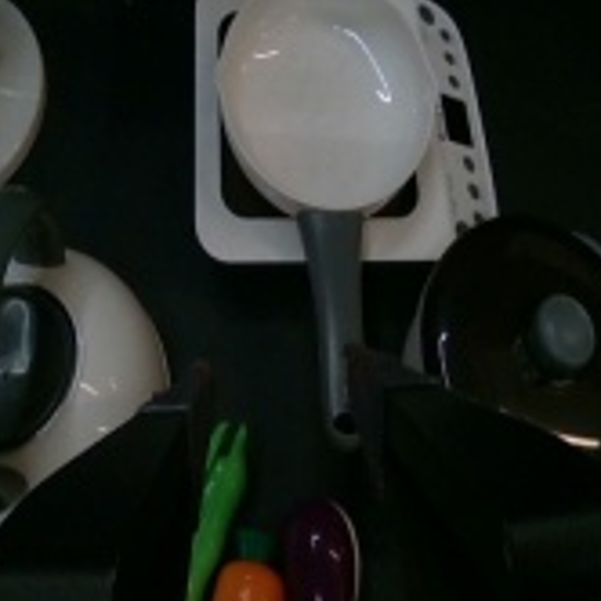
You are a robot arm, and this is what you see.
Which is nearer to us in this shot, the spot at pixel (396, 591) or the spot at pixel (519, 48)?
=> the spot at pixel (396, 591)
Which is nearer to us in this shot, the spot at pixel (16, 479) or the spot at pixel (599, 237)?
=> the spot at pixel (16, 479)
Which is nearer to us in this shot, the spot at pixel (128, 38) or the spot at pixel (269, 139)?
=> the spot at pixel (269, 139)
I'd like to know the distance between the spot at pixel (599, 237) and the spot at pixel (128, 38). (in mm) A rough figure will do.
=> about 321 millimeters
Give me the range from the camera to the spot at pixel (334, 30). (in mm) A rough figure will do.
=> about 340 millimeters
